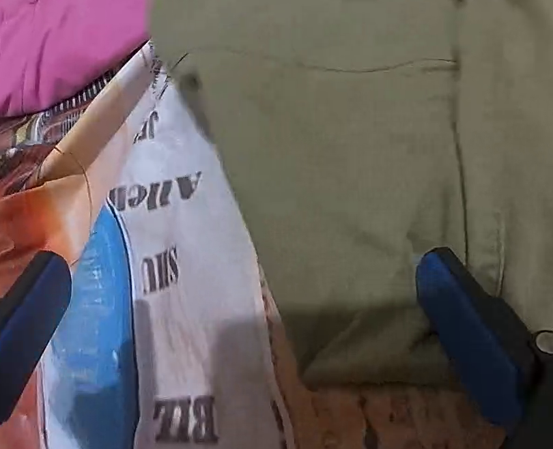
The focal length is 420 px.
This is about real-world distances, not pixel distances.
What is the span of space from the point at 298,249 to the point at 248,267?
2.5 centimetres

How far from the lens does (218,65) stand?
0.480ft

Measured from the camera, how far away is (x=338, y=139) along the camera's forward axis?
13.3 cm

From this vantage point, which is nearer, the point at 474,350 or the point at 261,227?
the point at 474,350

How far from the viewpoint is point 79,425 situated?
5.87 inches

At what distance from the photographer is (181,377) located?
0.483 ft

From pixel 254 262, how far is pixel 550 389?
107 millimetres

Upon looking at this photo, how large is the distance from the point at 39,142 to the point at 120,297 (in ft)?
0.459

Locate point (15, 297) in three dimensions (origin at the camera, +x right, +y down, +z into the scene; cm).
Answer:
(-5.8, 2.0, 8.2)

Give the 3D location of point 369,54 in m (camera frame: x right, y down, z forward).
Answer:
(0.035, -0.060, 0.141)

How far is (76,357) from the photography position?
161 mm

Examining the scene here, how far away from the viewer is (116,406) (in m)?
0.149

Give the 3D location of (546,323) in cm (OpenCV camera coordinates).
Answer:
(7.4, 3.1, 9.8)

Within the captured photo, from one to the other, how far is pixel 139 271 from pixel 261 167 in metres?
0.074

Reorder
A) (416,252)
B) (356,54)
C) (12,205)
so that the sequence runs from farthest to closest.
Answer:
(12,205)
(356,54)
(416,252)

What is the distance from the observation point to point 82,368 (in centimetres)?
15.8

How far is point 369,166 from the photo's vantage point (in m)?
0.129

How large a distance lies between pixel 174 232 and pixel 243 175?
0.048 meters

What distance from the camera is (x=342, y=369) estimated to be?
0.395 feet

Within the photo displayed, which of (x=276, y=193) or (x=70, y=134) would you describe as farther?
(x=70, y=134)

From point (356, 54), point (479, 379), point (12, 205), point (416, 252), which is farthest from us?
point (12, 205)
